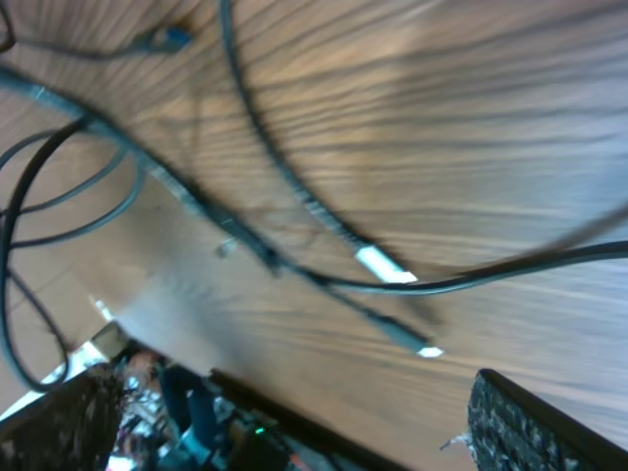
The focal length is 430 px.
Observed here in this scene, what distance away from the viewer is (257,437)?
0.49m

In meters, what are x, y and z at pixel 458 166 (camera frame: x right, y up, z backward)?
(0.051, 0.024, -0.152)

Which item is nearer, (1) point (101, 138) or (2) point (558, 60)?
(2) point (558, 60)

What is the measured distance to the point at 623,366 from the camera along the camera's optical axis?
0.543ft

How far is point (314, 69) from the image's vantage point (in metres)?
0.16

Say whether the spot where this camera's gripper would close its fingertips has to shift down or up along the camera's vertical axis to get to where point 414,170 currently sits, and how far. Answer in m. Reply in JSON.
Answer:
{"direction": "up", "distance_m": 0.059}

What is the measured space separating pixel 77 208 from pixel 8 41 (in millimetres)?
228

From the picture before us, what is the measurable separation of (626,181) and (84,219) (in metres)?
0.54

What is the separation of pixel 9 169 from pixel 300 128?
1.928 ft

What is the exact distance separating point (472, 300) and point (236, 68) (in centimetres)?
14.7

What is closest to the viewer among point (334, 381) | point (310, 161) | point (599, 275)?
point (599, 275)

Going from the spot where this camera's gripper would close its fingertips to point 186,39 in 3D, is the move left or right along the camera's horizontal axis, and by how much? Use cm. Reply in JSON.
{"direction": "left", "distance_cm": 5.5}

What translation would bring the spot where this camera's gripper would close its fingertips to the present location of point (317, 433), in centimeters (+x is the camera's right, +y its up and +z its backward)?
(0.6, -18.7, -38.0)

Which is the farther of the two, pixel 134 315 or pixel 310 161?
pixel 134 315

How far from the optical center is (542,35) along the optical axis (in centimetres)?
11.1

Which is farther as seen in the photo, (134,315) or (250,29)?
(134,315)

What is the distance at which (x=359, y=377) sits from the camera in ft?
1.06

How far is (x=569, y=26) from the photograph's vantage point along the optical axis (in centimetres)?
10.6

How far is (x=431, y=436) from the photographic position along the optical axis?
31.2cm

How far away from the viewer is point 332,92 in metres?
0.16

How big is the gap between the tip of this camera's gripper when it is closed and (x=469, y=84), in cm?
10.1

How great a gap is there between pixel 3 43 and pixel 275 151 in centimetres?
27.1

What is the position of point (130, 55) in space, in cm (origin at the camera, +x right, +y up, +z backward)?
(-10.1, 9.8, -22.7)

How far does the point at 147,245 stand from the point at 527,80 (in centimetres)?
38.5

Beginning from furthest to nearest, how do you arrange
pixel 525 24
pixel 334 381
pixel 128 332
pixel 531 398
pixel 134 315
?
pixel 128 332
pixel 134 315
pixel 334 381
pixel 525 24
pixel 531 398

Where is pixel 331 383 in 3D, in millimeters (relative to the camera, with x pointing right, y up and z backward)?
(15, -127, -365)

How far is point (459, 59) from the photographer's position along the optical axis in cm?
12.7
